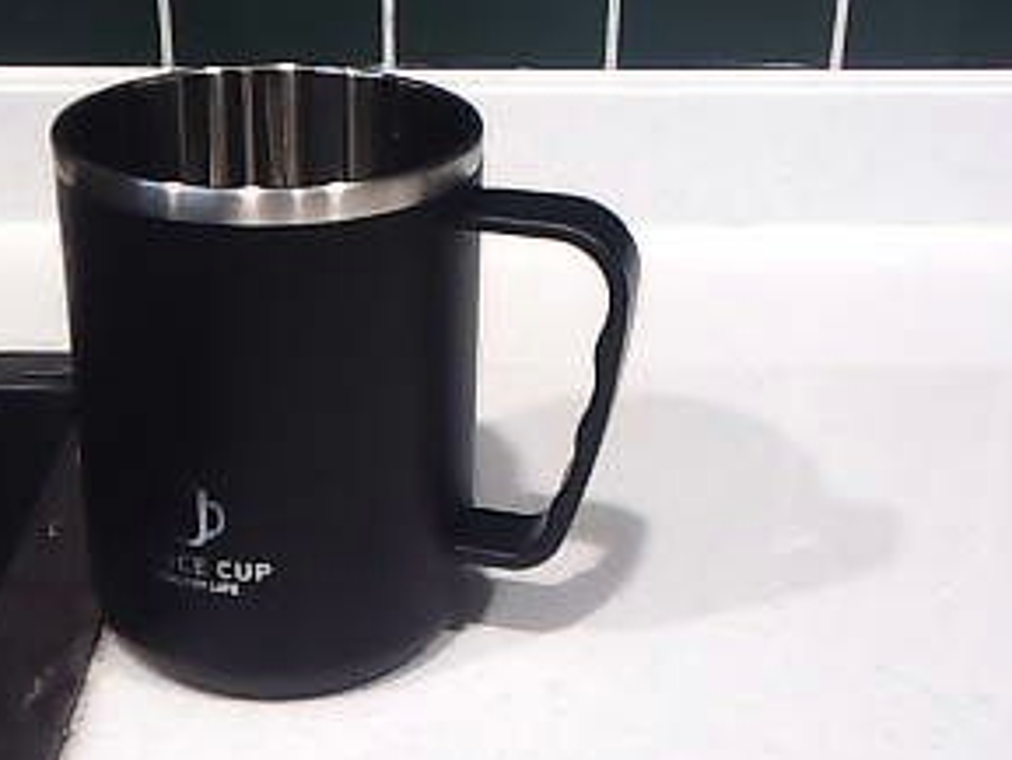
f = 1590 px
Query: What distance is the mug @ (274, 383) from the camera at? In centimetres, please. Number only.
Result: 29.2
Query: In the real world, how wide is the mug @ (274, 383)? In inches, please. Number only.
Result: 4.3
